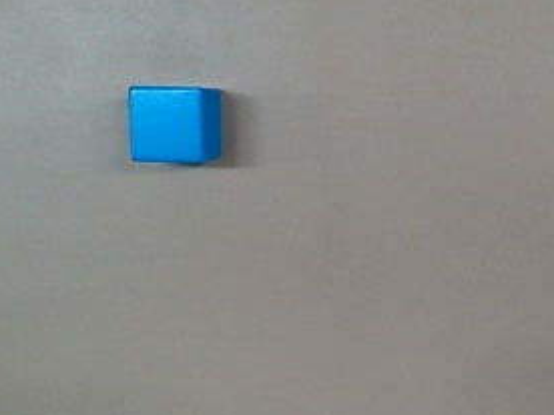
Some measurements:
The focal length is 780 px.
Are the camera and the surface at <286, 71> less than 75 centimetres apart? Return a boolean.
True
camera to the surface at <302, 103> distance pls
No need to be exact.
56 centimetres, roughly.
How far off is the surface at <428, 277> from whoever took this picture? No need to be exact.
Roughly 56 centimetres from the viewpoint.
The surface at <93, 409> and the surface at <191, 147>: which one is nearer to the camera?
Going with the surface at <191, 147>.
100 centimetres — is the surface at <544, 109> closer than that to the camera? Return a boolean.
True
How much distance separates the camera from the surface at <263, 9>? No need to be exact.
Looks like 56 centimetres.
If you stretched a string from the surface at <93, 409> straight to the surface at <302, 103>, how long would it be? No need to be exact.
Roughly 29 centimetres in a straight line.
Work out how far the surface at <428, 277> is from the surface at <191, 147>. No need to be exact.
approx 19 centimetres
